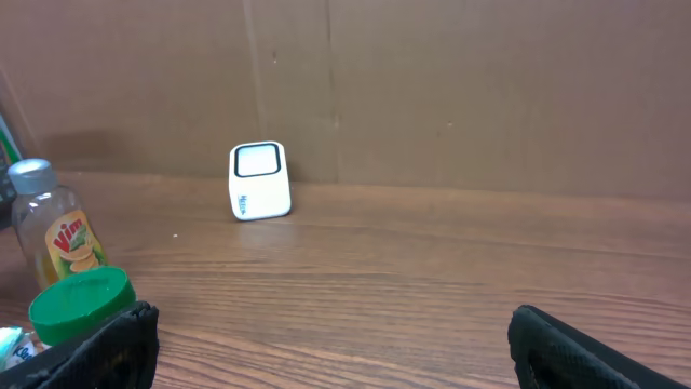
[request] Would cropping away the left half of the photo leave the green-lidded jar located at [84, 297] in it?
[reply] no
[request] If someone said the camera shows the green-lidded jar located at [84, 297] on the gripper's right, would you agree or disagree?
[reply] disagree
